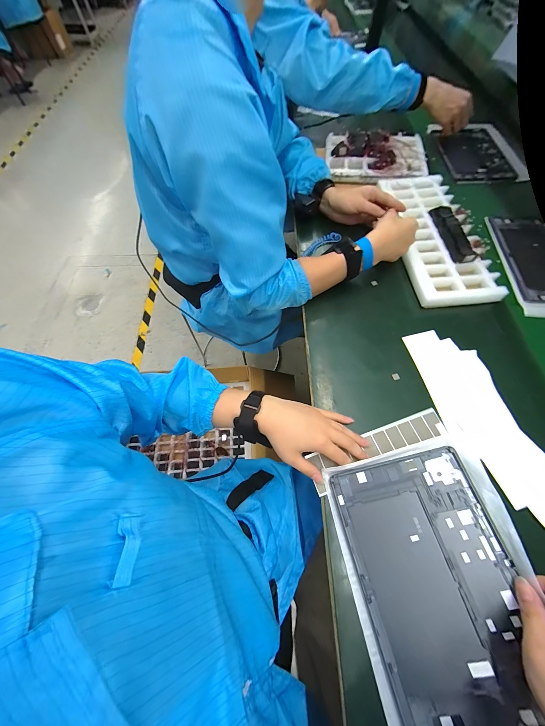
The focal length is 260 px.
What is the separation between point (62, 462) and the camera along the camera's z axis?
0.544 feet

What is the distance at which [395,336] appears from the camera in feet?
1.572

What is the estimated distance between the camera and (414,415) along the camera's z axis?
1.340 feet

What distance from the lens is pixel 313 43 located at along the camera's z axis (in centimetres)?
62.1

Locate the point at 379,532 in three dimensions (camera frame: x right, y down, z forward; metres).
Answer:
(0.139, 0.220, 0.333)

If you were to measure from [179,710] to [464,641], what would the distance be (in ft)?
1.002

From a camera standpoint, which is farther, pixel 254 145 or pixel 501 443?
pixel 501 443

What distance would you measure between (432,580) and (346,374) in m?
0.280

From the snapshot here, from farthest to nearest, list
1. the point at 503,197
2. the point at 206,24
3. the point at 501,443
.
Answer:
the point at 503,197, the point at 501,443, the point at 206,24

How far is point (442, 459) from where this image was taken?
340 mm

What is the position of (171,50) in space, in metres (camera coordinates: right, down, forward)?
(-0.118, -0.365, 0.301)

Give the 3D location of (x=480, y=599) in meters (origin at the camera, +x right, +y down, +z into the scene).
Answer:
(0.229, 0.260, 0.283)

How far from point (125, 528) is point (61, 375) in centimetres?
14.4

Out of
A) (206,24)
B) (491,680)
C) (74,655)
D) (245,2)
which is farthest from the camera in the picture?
(245,2)

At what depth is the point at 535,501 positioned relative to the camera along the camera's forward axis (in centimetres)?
34.9

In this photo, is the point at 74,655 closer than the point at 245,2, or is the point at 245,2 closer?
the point at 74,655

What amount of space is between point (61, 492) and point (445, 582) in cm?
39.6

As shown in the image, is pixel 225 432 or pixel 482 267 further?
pixel 225 432

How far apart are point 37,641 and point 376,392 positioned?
42.8cm

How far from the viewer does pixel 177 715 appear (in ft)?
0.484

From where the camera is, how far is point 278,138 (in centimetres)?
60.7

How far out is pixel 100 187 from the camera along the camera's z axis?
6.845 feet

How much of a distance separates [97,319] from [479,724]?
1707mm
